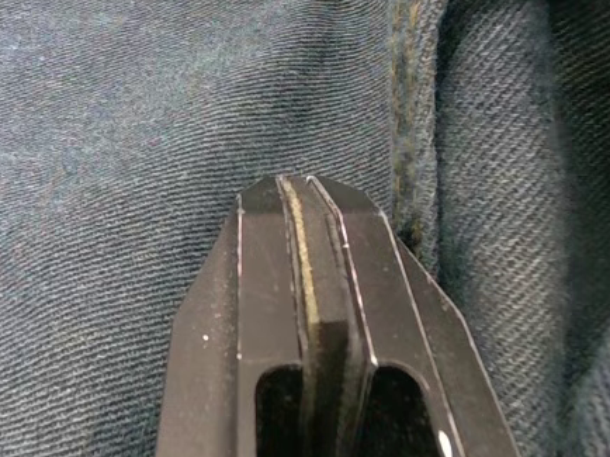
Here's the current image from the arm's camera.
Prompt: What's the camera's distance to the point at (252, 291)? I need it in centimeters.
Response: Somewhere near 6.3 centimeters.

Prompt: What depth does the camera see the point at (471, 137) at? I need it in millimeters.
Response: That's 79 millimeters.

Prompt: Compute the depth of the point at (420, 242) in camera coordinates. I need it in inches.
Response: Approximately 3.2 inches.

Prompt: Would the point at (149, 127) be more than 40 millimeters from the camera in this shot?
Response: yes

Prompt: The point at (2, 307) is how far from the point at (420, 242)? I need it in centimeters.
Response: Estimated: 6.6 centimeters.

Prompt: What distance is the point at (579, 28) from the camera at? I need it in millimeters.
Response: It's about 85 millimeters away.

